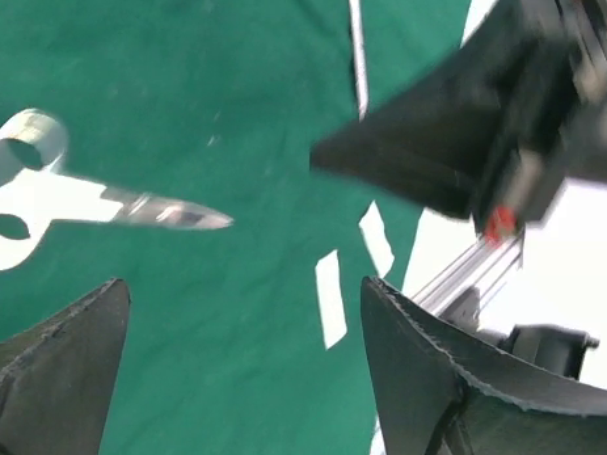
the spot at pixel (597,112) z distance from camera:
17.2 centimetres
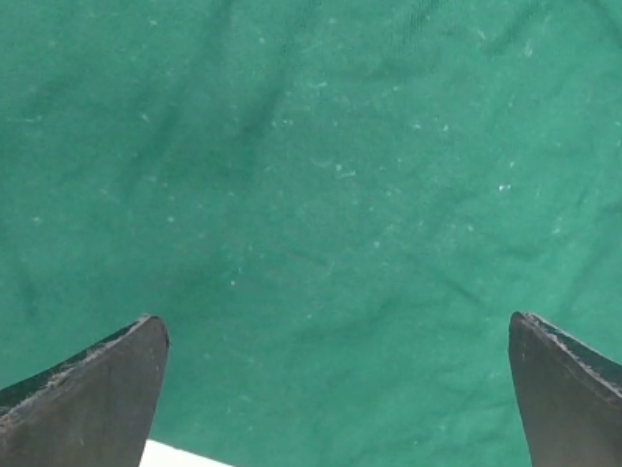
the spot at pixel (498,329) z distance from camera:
33.6 centimetres
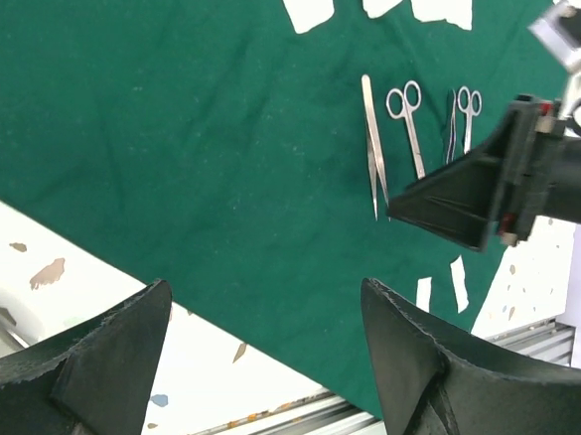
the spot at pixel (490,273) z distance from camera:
51.5 centimetres
